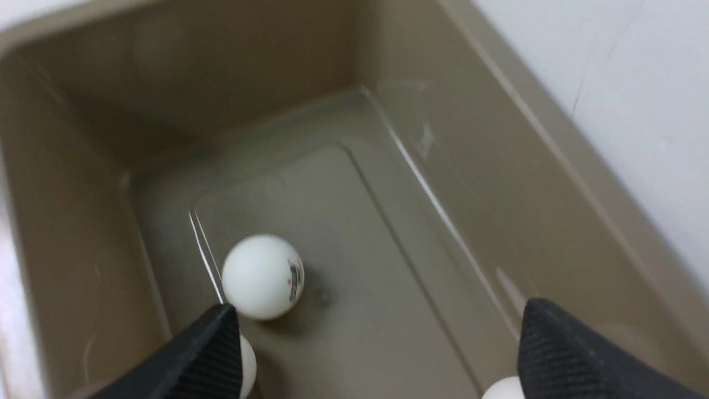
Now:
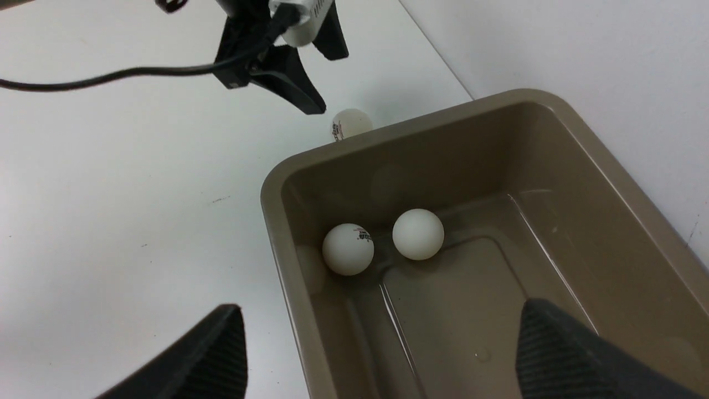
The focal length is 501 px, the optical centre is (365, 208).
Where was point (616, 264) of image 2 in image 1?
[486, 157]
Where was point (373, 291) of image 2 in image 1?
[178, 223]
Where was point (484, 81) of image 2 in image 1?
out of view
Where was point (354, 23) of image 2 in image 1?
out of view
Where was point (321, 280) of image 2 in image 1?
[71, 207]
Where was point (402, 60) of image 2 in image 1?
out of view
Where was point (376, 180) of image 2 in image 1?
[162, 62]
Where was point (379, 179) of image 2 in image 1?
[167, 60]
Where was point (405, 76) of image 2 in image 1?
out of view
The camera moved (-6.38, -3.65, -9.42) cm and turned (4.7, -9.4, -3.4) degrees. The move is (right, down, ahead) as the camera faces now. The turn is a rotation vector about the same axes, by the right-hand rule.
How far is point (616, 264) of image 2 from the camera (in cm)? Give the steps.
Match in image 1: (486, 157)
Lens distortion: small
Corrected for the turn = (486, 157) rotated by (-4.7, 9.4, 3.4) degrees = (578, 207)
Shift in y = 207 - 264 = -57 px
Pixels from centre = 207 - 208 = -1 px
Depth = (focal length * move down - pixels from centre * move ahead) / shift = (501 * (-3.65) - (-1) * (-9.42)) / (-57) = (-1828.65 - 9.42) / (-57) = -1838.07 / (-57) = 32.2 cm
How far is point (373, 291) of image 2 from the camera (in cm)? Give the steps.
Match in image 1: (178, 223)
Lens distortion: small
Corrected for the turn = (178, 223) rotated by (-4.7, 9.4, 3.4) degrees = (265, 254)
Shift in x = 265 - 373 = -108 px
Pixels from centre = 265 - 365 = -100 px
Depth = (focal length * move right - pixels from centre * move ahead) / shift = (501 * (-6.38) - (-100) * (-9.42)) / (-108) = (-3196.38 - 942) / (-108) = -4138.38 / (-108) = 38.3 cm
